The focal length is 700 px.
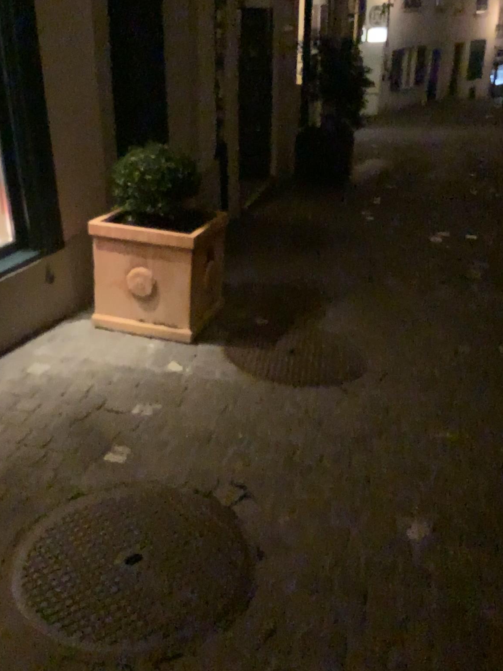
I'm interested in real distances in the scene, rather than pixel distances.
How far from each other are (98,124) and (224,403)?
1.97 metres

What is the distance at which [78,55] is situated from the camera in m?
3.63

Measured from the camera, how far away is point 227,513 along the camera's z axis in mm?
2250

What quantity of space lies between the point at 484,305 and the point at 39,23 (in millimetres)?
2895

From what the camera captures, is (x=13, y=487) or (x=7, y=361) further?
(x=7, y=361)

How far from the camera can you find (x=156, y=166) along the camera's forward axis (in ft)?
11.0

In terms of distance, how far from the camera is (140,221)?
336 cm

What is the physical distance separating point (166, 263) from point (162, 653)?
79.1 inches

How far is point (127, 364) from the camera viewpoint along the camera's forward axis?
3200 mm

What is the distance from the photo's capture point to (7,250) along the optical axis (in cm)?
343

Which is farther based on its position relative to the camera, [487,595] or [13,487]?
[13,487]

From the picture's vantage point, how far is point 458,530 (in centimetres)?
220

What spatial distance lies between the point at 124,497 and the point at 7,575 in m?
0.47

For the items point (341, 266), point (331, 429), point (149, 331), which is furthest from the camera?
point (341, 266)

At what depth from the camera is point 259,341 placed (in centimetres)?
354

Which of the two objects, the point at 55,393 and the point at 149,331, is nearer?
the point at 55,393

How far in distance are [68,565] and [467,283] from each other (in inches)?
134

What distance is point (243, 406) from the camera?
290 cm

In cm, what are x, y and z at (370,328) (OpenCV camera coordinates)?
(64, -4, 378)

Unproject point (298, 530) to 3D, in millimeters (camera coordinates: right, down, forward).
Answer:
(148, 606, 2187)

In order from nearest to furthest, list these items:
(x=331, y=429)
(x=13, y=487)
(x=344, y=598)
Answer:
(x=344, y=598) < (x=13, y=487) < (x=331, y=429)

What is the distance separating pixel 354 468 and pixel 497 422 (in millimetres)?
733

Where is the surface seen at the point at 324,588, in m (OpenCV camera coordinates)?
(0.20, 0.70, 1.95)
